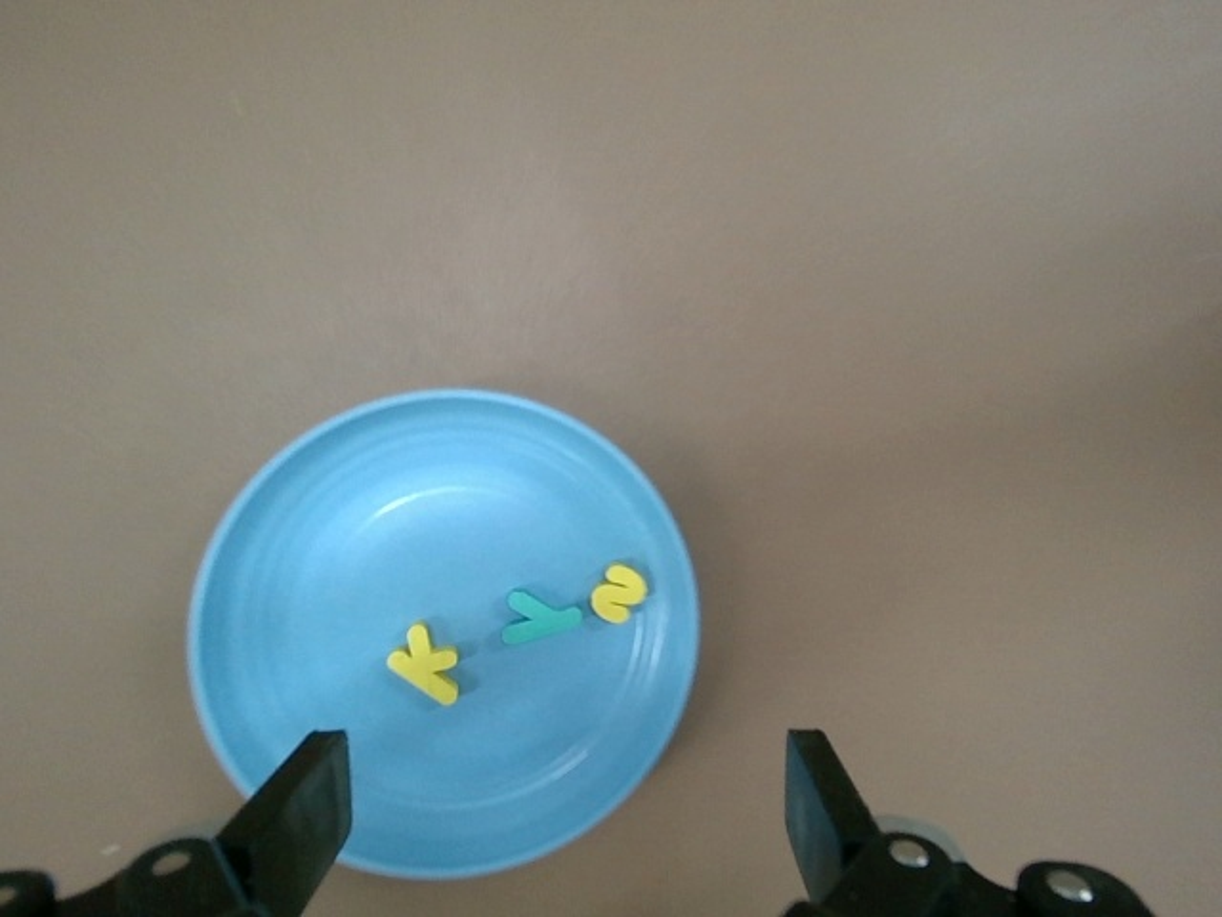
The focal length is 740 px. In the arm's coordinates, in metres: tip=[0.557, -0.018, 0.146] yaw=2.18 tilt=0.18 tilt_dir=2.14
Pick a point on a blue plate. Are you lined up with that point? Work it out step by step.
Blue plate: at (426, 505)
Where the gripper would land: (527, 579)
Gap right in the picture ≈ -0.041 m
Gap up in the picture ≈ 0.034 m
Picture right, in the arm's axes = (cos(yaw), sin(yaw)) = (cos(2.18), sin(2.18)) = (-0.572, 0.820)
Picture up, in the arm's axes = (-sin(yaw), cos(yaw)) = (-0.820, -0.572)
Move = gap right × picture right + gap up × picture up = -0.041 × (-0.572, 0.820) + 0.034 × (-0.820, -0.572) = (-0.004, -0.053) m
New position = tip + move = (0.557, -0.018) + (-0.004, -0.053) = (0.553, -0.071) m
Length of the move = √((-0.004)² + (-0.053)²) = 0.053 m
Lined up (within 0.02 m)? 0.053 ≥ 0.02, so no
